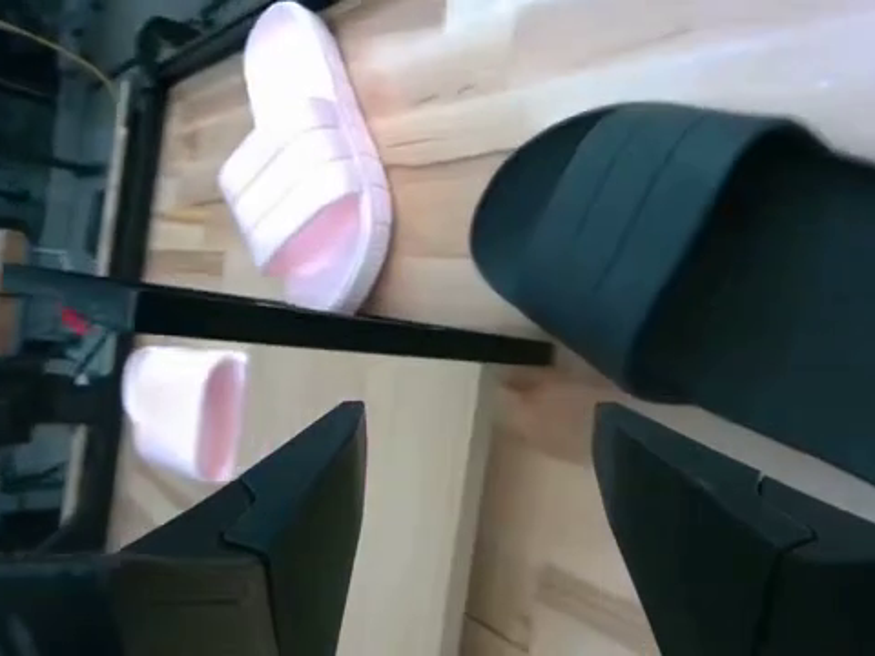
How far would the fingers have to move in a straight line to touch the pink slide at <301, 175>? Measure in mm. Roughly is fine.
I'd put it at 268 millimetres.
